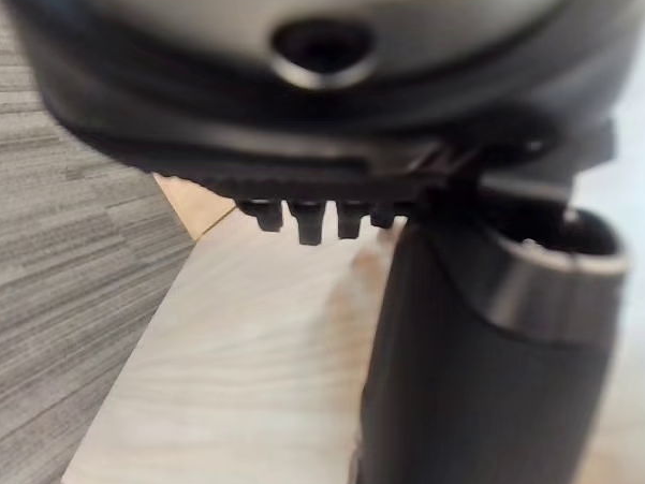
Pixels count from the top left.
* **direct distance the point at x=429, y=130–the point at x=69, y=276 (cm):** 67
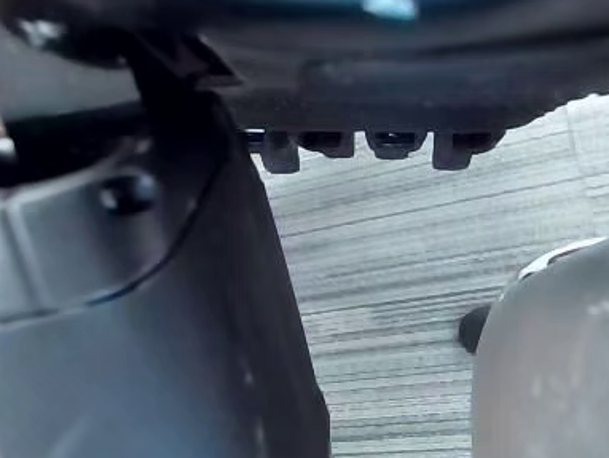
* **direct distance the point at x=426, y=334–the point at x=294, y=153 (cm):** 52
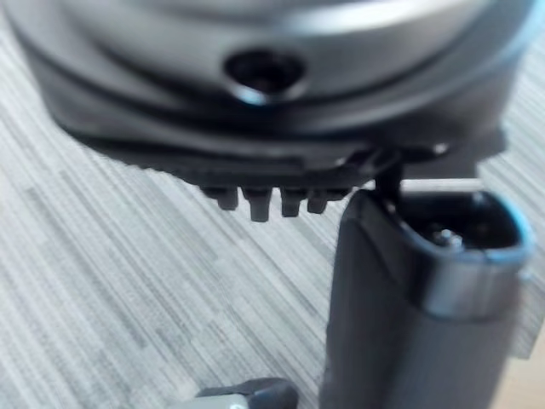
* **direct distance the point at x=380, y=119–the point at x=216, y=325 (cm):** 54
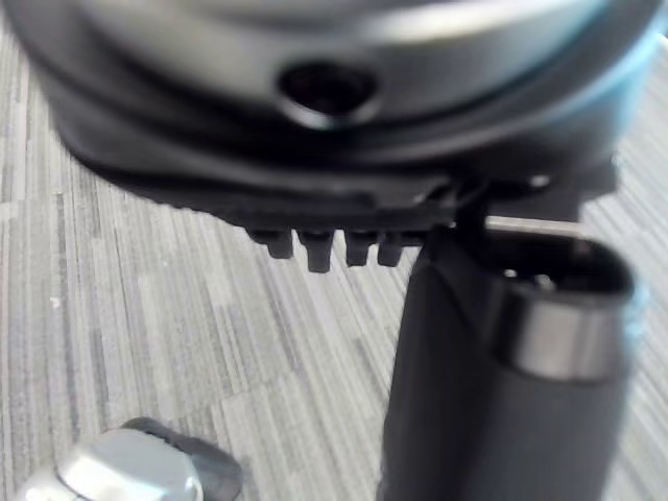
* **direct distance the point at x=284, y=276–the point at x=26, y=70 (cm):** 76
